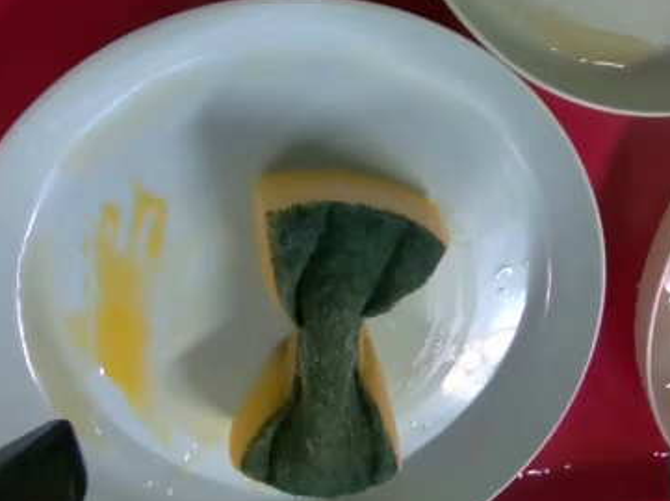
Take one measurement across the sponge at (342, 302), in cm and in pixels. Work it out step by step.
True size: about 9.5 cm
Endpoints: (323, 495), (356, 174)
Size in pixels = sqrt((356 - 323)^2 + (495 - 174)^2) = 323 px
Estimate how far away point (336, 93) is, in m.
0.171
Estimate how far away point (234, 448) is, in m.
0.189
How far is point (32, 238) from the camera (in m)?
0.162
